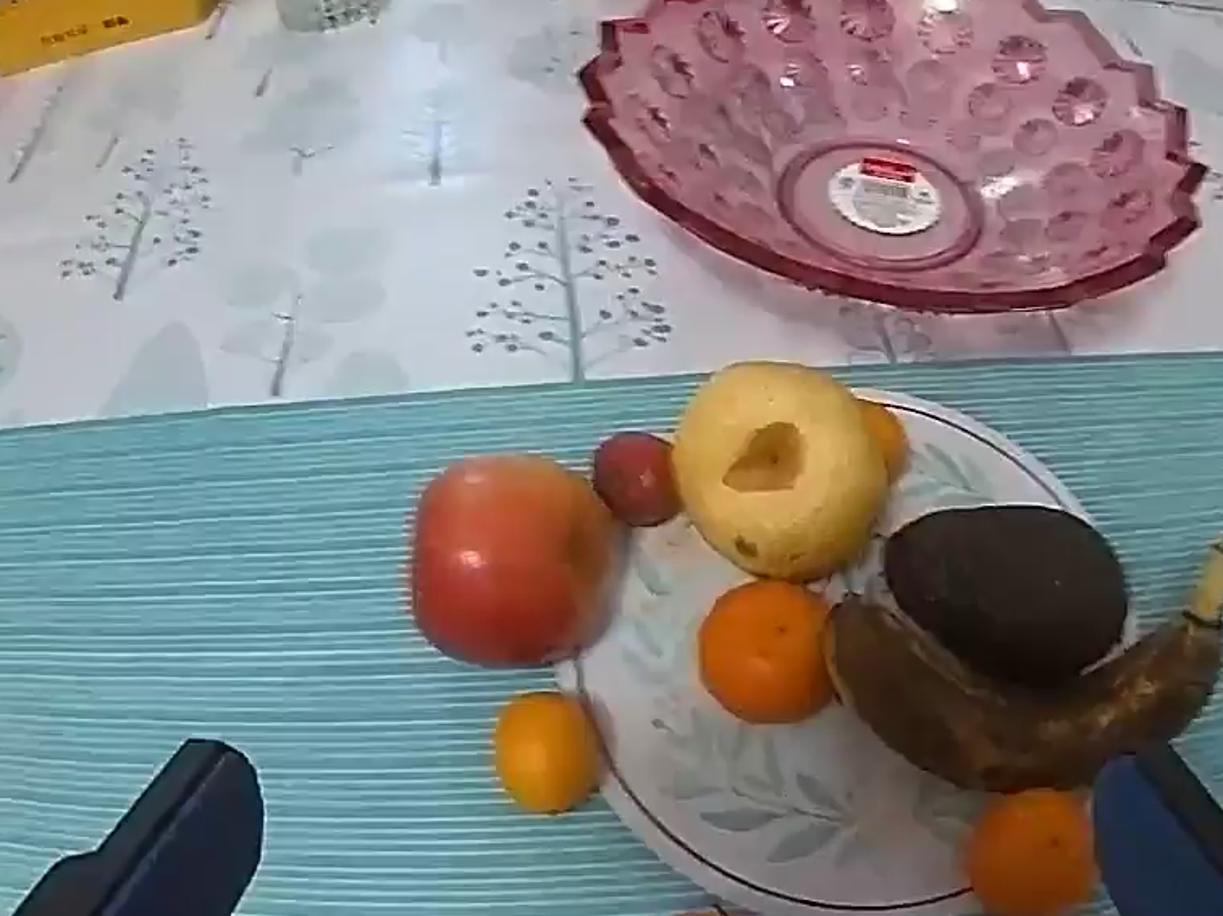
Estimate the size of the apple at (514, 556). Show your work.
Real size ≈ 6.4 cm
Edges: (514, 454), (514, 664)
Size in the image = 664 - 454 = 210 px
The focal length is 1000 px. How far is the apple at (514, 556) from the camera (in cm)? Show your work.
Depth = focal length · real size / size in the image = 1000 · 6.4 / 210 = 30.5 cm
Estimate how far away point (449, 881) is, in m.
0.284
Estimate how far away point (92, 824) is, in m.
0.287
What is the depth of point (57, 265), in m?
0.446
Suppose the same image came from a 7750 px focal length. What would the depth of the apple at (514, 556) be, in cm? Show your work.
Depth = focal length · real size / size in the image = 7750 · 6.4 / 210 = 236.2 cm
